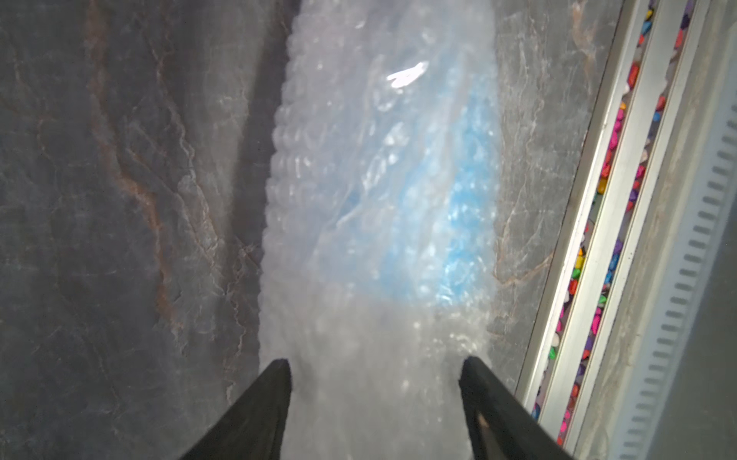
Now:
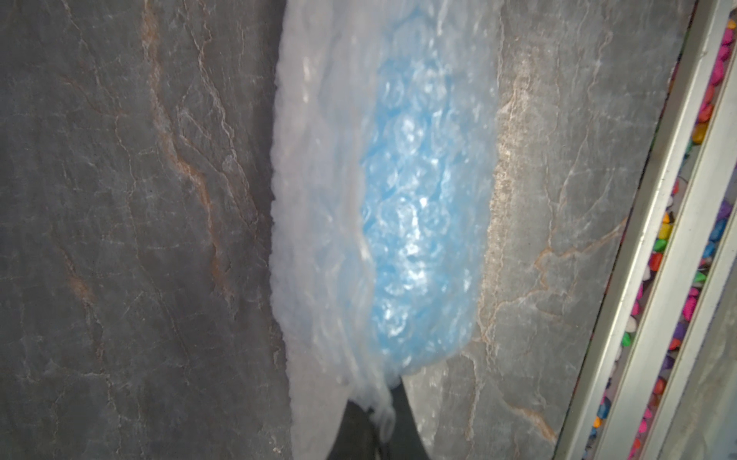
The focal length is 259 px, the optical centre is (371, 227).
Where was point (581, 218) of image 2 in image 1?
[520, 251]
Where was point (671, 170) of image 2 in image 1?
[583, 214]
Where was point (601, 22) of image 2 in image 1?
[536, 91]
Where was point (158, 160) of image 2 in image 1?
[96, 174]
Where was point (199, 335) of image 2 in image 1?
[136, 375]
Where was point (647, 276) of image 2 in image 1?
[567, 299]
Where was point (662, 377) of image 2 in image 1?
[577, 382]
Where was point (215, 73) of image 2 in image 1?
[176, 88]
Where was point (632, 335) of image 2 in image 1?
[556, 348]
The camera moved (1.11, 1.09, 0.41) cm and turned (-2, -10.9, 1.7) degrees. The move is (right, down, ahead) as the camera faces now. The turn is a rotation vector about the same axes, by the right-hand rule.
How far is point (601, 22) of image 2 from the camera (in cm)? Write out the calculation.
Match in image 1: (536, 91)
Lens distortion: small, but non-square pixels can throw off triangulation
Depth by eye: about 13.8 cm
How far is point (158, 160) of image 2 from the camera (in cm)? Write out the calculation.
Match in image 1: (96, 174)
Lens distortion: small
Without the rotation = (96, 174) rotated by (2, 10.9, -1.7) degrees = (182, 180)
Parallax in x = 182 - 158 = 24 px
Pixels from centre = 182 - 371 = -189 px
Depth = (focal length * move right - pixels from centre * move ahead) / parallax = (259 * 1.11 - (-189) * 0.41) / 24 = (287.49 - (-77.49)) / 24 = 364.98 / 24 = 15.2 cm
